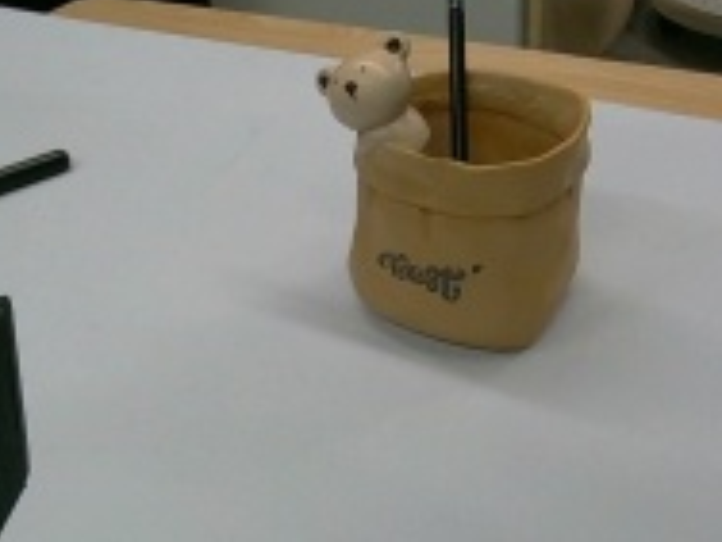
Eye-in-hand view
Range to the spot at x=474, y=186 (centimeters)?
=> roughly 25.8 centimeters
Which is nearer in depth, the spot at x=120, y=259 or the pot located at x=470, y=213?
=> the pot located at x=470, y=213
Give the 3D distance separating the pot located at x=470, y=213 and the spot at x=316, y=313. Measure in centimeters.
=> roughly 8.7 centimeters
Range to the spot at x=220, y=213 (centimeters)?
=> roughly 39.1 centimeters
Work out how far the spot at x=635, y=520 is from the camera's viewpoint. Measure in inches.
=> roughly 9.4 inches
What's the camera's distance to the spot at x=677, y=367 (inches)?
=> roughly 11.2 inches
